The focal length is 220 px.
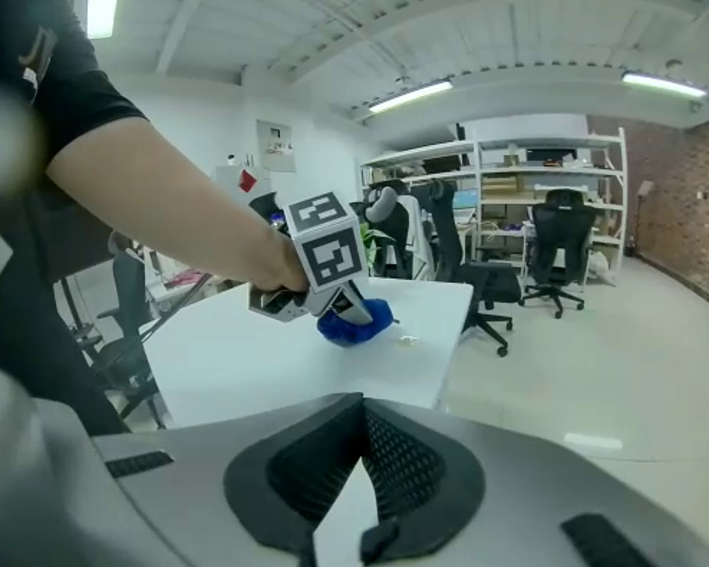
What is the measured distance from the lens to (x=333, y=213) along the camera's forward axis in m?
0.20

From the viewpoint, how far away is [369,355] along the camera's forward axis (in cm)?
32.1

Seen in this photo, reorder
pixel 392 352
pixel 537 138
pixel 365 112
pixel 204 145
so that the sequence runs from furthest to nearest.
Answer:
pixel 365 112, pixel 537 138, pixel 204 145, pixel 392 352

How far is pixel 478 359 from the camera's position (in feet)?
4.16

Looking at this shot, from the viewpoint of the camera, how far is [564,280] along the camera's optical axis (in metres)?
1.37

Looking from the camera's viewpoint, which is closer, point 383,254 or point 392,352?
point 392,352

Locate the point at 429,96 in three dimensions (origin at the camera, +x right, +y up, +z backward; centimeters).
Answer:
(119.6, 312.6, -282.1)

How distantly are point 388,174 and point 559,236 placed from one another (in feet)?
9.83

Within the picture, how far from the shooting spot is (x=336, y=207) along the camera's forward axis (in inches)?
8.22

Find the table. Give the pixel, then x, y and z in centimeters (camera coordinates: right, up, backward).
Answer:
[244,346], at (-21.5, -12.2, -39.2)

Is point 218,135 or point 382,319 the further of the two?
point 218,135

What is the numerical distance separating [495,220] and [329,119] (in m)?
2.88

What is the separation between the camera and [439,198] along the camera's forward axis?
1283 mm

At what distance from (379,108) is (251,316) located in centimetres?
331.9

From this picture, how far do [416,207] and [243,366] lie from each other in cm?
152.0

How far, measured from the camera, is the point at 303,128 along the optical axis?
8.114ft

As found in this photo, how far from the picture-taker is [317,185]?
2.82 m

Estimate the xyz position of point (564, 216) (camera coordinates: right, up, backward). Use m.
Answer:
(1.615, 0.539, -1.205)
